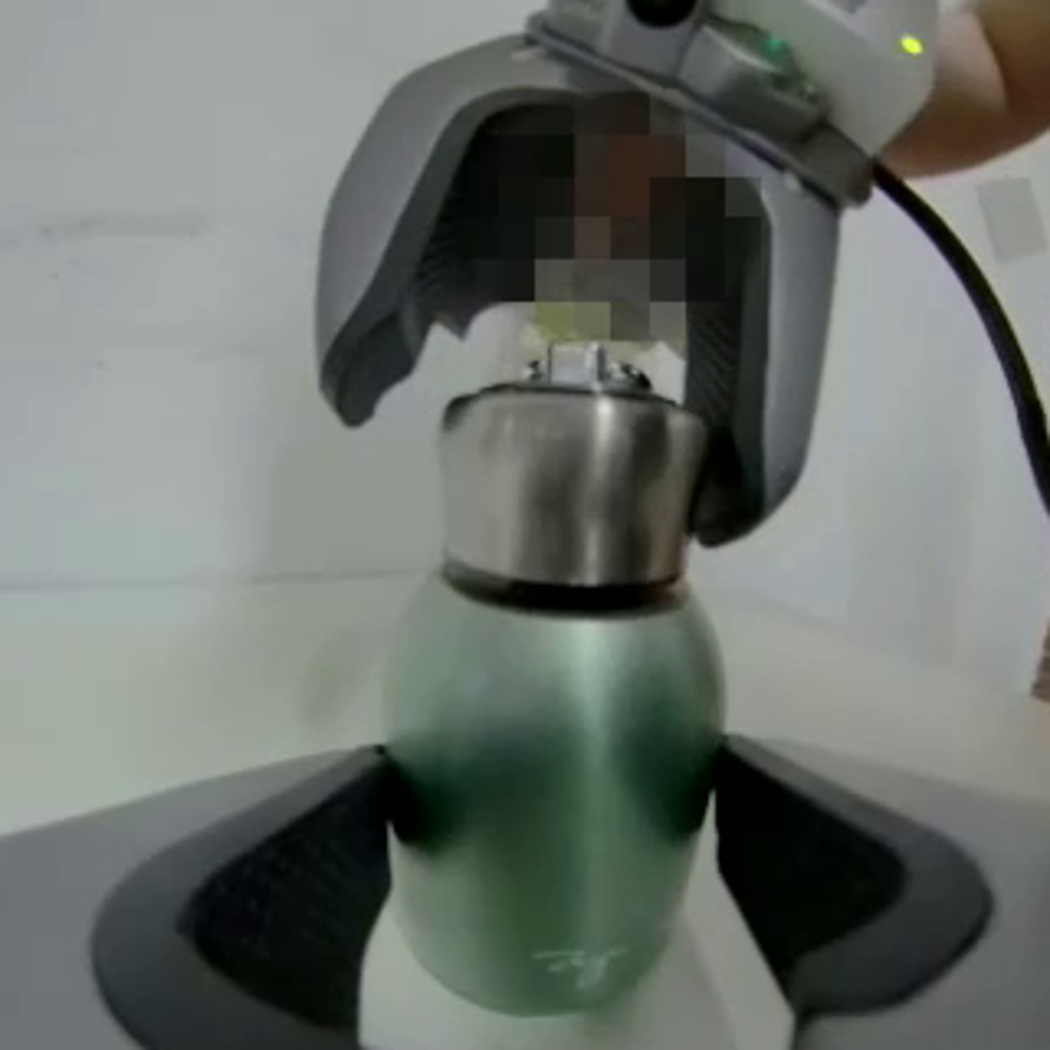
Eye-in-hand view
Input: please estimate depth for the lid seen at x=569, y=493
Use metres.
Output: Around 0.087 metres
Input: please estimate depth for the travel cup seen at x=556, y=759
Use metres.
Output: Around 0.087 metres
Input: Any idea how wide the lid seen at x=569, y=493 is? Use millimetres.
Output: Around 50 millimetres
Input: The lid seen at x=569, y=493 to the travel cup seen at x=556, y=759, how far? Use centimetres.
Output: Around 5.0 centimetres
